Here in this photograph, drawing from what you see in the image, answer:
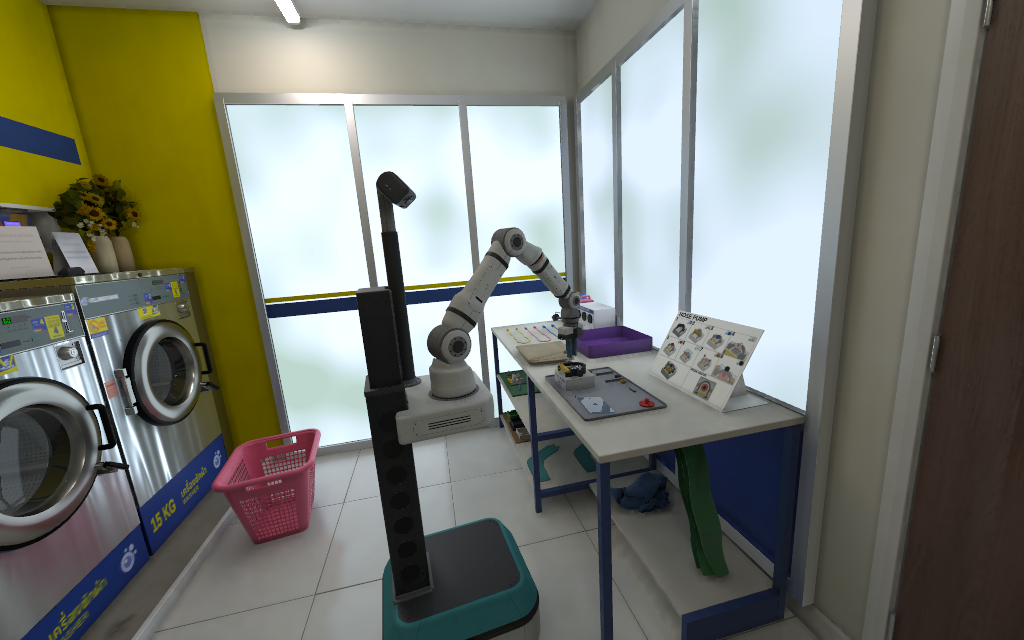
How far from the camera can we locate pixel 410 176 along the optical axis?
2529 mm

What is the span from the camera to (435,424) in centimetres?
112.9

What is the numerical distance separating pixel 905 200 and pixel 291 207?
9.175 ft

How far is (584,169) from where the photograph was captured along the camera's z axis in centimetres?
267.7

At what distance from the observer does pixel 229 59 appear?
2.222m

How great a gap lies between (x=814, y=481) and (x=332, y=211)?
2726 millimetres

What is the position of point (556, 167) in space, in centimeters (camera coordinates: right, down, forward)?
(31.5, -108.0, 272.8)

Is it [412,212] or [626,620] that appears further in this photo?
[412,212]

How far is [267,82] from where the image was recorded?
89.85 inches

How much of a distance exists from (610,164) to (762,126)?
109.3 centimetres

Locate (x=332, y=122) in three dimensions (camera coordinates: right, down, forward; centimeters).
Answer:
(-110.7, -121.8, 237.5)

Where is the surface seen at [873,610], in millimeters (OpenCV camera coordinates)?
(1047, 842, 1116)

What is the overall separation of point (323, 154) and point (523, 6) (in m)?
1.504

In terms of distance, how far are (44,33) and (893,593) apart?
165.83 inches

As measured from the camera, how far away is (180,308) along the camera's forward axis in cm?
218.4

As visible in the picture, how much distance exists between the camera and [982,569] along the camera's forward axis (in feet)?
2.905

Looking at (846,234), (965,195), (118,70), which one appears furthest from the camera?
(118,70)

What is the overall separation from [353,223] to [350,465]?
1.595 m

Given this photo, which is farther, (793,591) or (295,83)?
(295,83)

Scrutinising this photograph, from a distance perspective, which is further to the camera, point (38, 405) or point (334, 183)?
point (334, 183)

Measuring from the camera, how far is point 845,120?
1.014 metres

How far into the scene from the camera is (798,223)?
1203 millimetres

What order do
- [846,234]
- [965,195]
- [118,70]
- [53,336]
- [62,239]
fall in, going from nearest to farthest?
[965,195] → [846,234] → [53,336] → [62,239] → [118,70]
